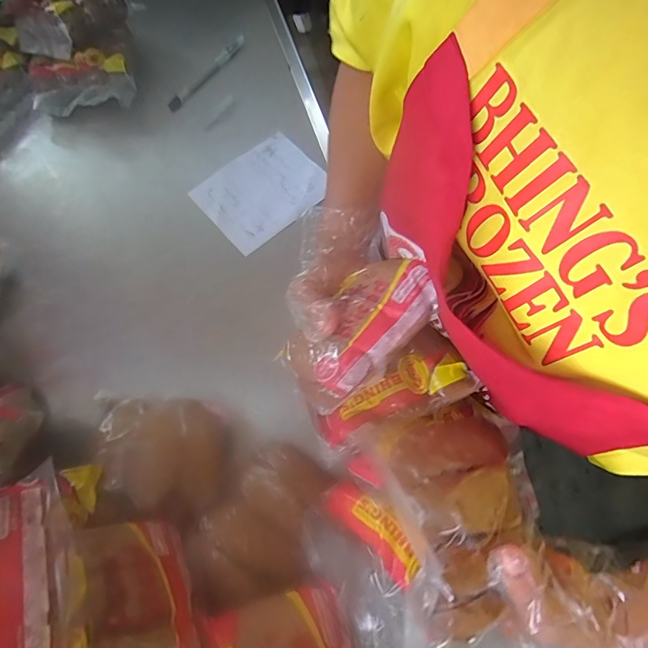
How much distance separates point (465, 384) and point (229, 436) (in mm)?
204

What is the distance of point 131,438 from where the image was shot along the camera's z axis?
1.113 ft

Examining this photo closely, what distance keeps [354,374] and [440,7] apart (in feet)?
0.68

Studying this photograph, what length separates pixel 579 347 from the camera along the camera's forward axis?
197 mm

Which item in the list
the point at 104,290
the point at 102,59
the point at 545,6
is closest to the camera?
the point at 545,6

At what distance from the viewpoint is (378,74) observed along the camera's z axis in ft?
0.87

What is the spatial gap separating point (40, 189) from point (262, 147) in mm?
253

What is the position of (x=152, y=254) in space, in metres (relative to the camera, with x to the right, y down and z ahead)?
(-0.187, -0.075, 0.454)

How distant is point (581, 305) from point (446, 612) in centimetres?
18.6

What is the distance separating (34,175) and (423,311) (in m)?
0.47

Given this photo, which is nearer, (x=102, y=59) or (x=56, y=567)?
(x=56, y=567)

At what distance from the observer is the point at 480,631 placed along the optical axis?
0.24m

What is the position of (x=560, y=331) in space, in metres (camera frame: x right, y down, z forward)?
(0.113, 0.003, 0.200)

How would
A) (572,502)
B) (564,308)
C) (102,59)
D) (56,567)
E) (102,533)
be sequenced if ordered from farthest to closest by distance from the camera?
(572,502) > (102,59) > (102,533) > (56,567) > (564,308)

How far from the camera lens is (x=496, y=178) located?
198mm

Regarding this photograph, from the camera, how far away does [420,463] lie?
27.1 centimetres

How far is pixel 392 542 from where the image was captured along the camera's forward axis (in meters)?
0.28

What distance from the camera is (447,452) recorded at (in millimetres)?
277

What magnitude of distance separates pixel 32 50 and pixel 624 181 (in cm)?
63.3

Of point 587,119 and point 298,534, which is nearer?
point 587,119

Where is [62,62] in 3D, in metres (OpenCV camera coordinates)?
(-0.302, -0.302, 0.483)

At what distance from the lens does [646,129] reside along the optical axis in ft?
0.51

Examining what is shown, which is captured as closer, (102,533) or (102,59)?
(102,533)
